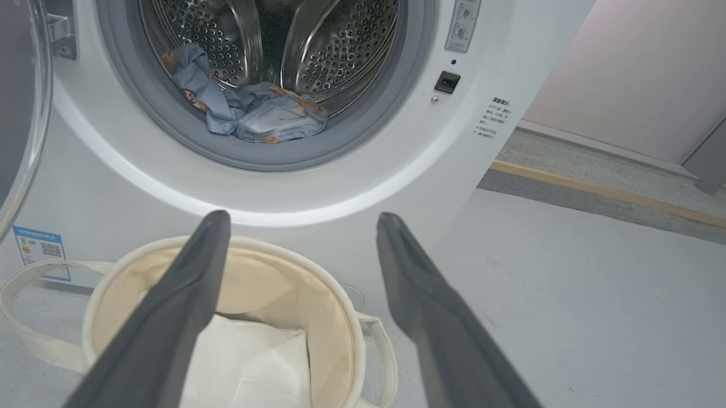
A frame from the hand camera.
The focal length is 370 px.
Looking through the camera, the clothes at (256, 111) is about 0.487 m away.
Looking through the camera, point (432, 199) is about 0.504 m away.
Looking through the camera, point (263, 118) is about 0.488 m away.
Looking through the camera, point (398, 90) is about 0.415 m away.
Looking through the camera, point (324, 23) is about 0.697 m away.
